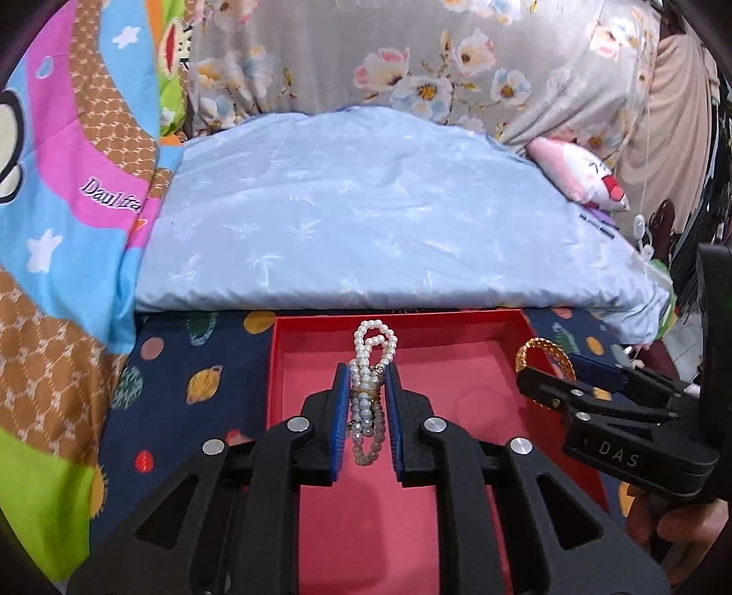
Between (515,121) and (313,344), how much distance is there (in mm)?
1102

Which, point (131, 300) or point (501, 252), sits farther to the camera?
point (501, 252)

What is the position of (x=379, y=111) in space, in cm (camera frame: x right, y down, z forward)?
(4.7, -62.4, 80.0)

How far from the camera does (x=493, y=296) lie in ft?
0.999

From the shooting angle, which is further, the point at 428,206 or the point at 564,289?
the point at 428,206

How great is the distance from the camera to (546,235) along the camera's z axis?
17.67 inches

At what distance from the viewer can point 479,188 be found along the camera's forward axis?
21.94 inches

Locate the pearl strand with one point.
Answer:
(368, 366)

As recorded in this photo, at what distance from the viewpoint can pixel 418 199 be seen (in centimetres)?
44.0

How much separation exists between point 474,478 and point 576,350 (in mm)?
352

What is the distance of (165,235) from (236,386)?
22.6cm

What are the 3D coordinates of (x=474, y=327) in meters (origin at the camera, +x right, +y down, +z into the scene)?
(0.107, 0.030, 0.265)

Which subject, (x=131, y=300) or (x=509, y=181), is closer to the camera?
(x=131, y=300)

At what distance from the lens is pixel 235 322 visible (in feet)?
0.880

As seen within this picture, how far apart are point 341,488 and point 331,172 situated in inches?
18.95

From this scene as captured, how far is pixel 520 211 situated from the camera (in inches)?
20.04

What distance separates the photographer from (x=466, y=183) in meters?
0.559

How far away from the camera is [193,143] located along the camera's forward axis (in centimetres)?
54.8
